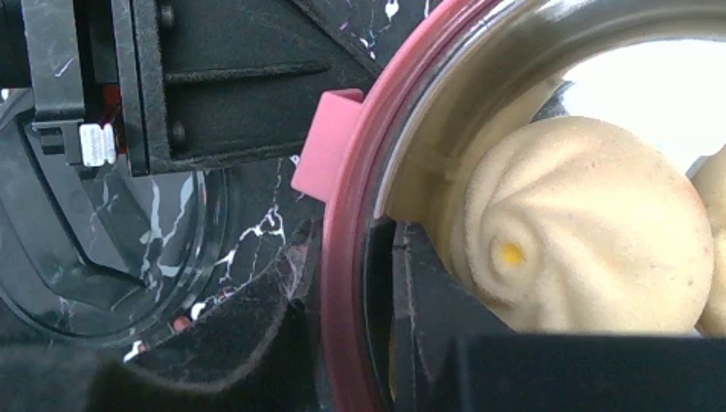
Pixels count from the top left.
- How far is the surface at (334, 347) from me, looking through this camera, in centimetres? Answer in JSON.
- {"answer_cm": 12.2}
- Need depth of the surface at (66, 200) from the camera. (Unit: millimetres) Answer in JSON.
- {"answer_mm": 349}
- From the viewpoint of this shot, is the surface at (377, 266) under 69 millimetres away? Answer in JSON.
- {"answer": false}
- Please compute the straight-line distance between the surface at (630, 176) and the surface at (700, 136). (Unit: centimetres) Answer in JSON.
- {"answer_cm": 2.8}
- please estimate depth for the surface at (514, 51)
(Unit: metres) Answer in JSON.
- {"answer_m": 0.129}
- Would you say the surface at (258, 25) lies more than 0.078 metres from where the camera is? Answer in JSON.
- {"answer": true}
